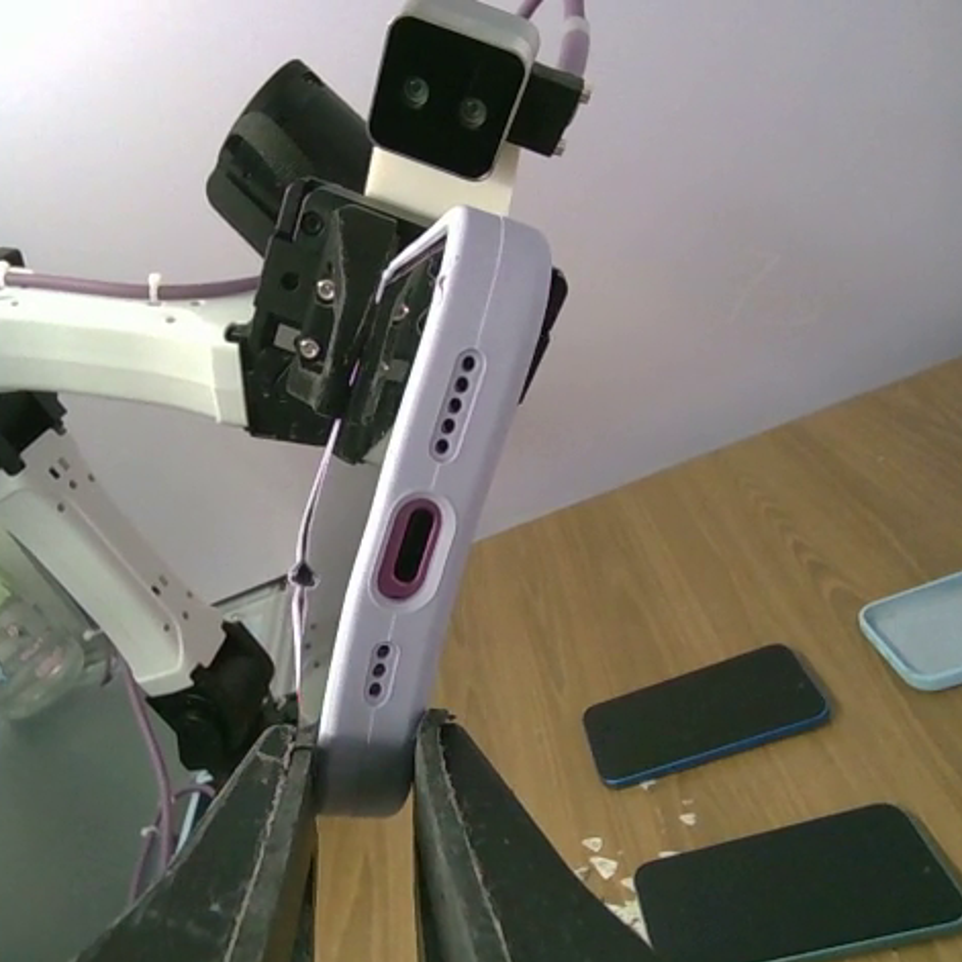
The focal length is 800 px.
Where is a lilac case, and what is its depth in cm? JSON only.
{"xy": [495, 274], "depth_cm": 8.7}
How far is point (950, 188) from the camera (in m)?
0.71
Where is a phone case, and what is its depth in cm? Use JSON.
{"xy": [944, 632], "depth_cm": 49.2}
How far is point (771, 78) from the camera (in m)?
0.67
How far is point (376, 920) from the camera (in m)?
0.51
